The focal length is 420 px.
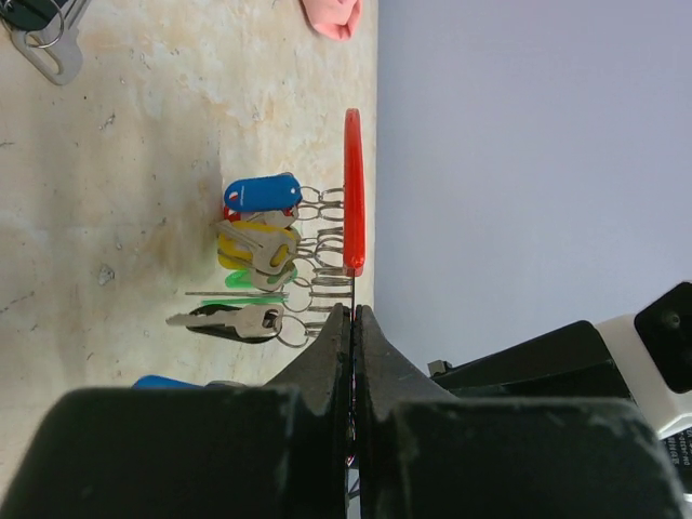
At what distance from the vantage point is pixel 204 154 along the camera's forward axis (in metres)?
0.245

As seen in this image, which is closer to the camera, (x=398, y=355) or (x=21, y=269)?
(x=398, y=355)

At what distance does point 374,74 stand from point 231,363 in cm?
58.3

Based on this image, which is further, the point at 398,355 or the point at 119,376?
the point at 119,376

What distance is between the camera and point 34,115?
146mm

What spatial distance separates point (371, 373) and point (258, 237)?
0.144 metres

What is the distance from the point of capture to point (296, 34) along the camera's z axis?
0.373 m

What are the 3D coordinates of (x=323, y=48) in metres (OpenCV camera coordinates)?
(-0.030, -0.227, 0.449)

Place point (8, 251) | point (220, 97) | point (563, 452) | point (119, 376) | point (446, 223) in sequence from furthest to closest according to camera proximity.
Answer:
point (446, 223), point (220, 97), point (119, 376), point (8, 251), point (563, 452)

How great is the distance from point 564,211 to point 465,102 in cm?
26.0

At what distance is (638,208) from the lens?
0.698m

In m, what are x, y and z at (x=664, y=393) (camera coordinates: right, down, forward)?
(0.148, 0.063, 0.197)

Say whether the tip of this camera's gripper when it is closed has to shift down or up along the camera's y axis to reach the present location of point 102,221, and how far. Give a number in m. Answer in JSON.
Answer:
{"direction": "up", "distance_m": 0.036}

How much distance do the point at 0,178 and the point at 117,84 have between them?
0.068 m

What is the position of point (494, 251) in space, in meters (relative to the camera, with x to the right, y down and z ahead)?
(0.259, -0.016, 0.763)

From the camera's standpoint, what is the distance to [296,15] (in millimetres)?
371

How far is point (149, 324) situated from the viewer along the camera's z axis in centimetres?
20.6

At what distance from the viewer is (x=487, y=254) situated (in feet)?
2.515

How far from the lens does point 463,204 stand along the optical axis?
770 mm

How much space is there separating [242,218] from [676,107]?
2.517 feet

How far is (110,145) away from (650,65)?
819 mm

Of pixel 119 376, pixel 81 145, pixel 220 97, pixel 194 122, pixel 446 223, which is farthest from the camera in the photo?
pixel 446 223

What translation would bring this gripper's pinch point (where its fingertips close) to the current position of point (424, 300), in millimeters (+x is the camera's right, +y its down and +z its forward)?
(137, 56, 653)

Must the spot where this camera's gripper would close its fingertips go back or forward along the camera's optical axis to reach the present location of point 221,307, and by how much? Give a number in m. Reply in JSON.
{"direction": "forward", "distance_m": 0.043}

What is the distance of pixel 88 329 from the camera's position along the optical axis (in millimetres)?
171

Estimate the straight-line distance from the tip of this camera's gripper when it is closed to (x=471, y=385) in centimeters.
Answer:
7.9

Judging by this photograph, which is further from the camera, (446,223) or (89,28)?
(446,223)
